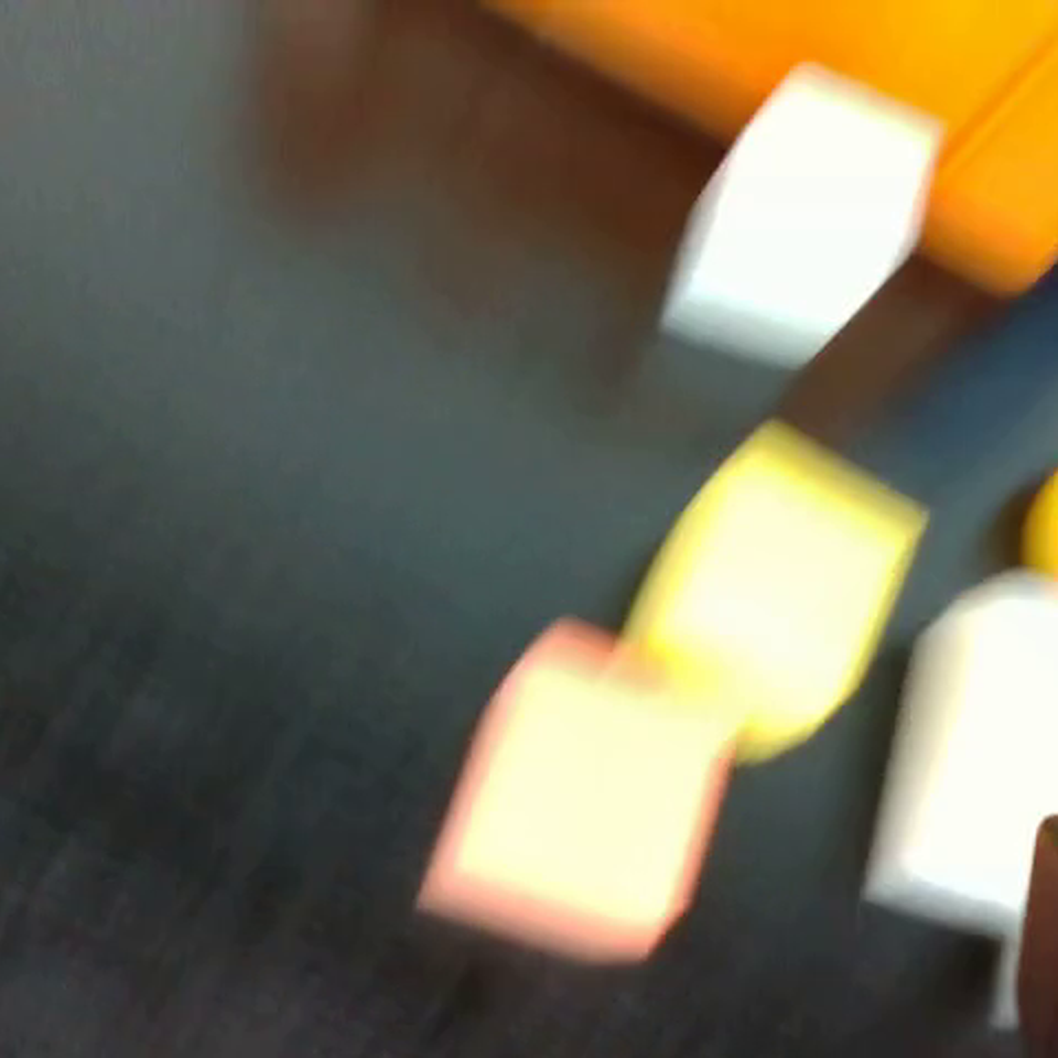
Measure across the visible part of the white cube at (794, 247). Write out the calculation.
True size ~ 6.1 cm
Edges: (745, 355), (868, 89)
Apparent size = sqrt((868 - 745)**2 + (355 - 89)**2) = 293 px
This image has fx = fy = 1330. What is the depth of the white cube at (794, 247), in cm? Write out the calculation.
Depth = focal length * true size / apparent size = 1330 * 6.1 / 293 = 27.7 cm
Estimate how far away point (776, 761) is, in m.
0.280
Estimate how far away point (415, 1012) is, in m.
0.247
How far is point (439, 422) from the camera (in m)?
0.273
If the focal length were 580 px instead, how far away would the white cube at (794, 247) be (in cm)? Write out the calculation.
Depth = focal length * true size / apparent size = 580 * 6.1 / 293 = 12.1 cm
